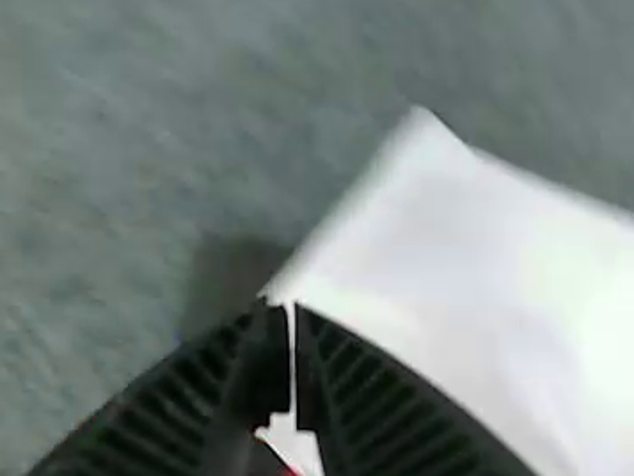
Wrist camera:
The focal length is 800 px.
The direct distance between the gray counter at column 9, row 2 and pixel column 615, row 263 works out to 0.298 m.
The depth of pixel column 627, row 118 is 0.377 m.
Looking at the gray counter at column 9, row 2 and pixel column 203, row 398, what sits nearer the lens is pixel column 203, row 398.
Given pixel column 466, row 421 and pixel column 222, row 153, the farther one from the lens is pixel column 222, row 153.
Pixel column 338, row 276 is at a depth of 0.343 m.
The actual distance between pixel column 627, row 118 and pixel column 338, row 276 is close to 0.160 m.
